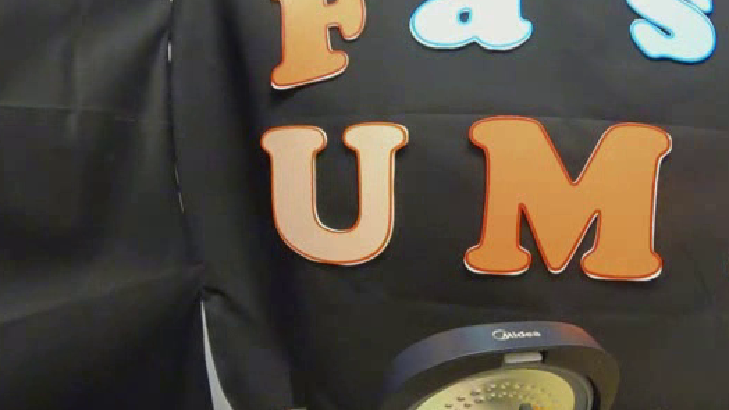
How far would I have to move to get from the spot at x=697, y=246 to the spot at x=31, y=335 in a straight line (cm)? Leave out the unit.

116.1

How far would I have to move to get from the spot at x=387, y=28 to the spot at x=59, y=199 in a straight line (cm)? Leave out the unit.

72.0

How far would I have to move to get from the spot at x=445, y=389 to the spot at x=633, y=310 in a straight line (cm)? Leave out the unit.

55.0

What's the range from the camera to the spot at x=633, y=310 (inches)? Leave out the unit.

26.6

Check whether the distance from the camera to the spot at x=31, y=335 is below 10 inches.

No.

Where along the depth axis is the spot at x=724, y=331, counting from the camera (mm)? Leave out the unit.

607

